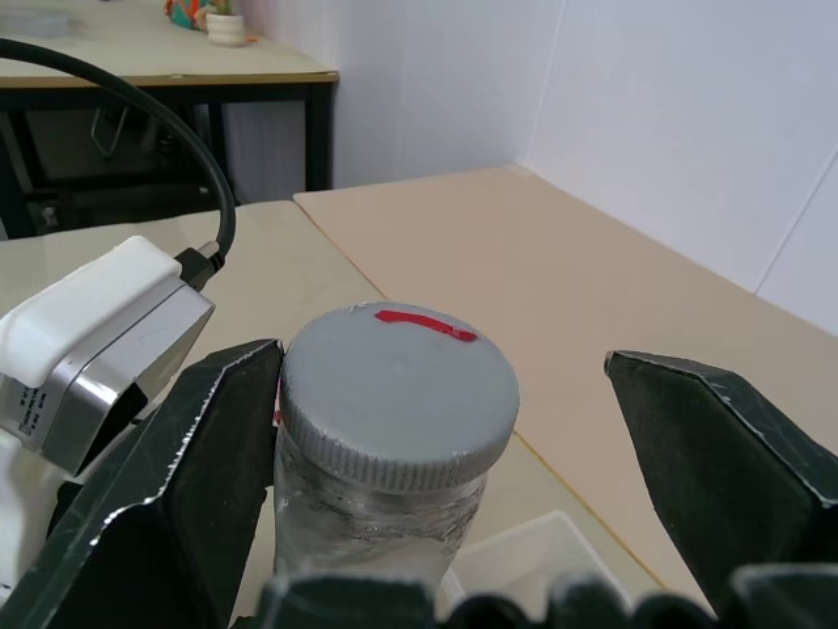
What's the distance from my viewpoint to the grey lid in cm? -> 8.2
Does a 3 centimetres opening suffice to grasp the grey lid across its width? True or false? -> false
